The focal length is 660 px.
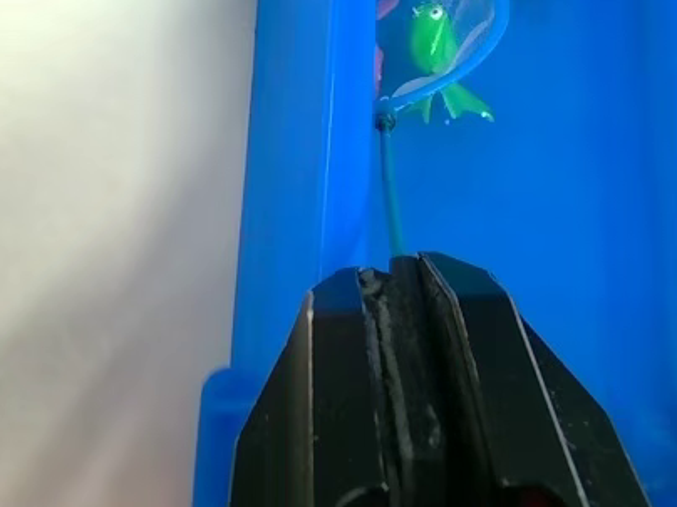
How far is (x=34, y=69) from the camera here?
0.607 ft

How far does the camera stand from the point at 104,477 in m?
0.17

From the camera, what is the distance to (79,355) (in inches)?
6.74

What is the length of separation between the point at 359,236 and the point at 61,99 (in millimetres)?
118

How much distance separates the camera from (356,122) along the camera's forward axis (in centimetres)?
11.7

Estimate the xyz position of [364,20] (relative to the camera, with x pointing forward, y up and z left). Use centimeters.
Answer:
(12.3, 4.4, -0.5)

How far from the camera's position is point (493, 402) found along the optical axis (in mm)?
60

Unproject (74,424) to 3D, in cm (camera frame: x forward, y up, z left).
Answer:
(16.7, -4.3, 6.6)

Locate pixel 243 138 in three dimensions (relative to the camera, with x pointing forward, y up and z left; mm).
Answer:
(205, 36, 29)

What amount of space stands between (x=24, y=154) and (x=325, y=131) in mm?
103

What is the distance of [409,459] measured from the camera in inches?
2.41

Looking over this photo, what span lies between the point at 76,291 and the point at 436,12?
13.1cm

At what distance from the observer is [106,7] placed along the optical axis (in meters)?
0.20

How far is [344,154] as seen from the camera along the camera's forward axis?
0.374 ft

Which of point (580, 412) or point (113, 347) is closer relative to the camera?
point (580, 412)

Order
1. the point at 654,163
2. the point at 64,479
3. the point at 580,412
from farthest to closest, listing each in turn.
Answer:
the point at 654,163
the point at 64,479
the point at 580,412

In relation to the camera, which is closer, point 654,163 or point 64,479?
point 64,479

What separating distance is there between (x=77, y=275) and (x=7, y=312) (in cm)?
1.9

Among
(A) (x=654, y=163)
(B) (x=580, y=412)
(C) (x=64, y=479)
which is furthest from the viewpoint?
(A) (x=654, y=163)

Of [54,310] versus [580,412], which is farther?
[54,310]

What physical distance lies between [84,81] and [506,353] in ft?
0.54

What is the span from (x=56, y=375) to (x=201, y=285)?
0.147 ft

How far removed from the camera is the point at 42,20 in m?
0.19
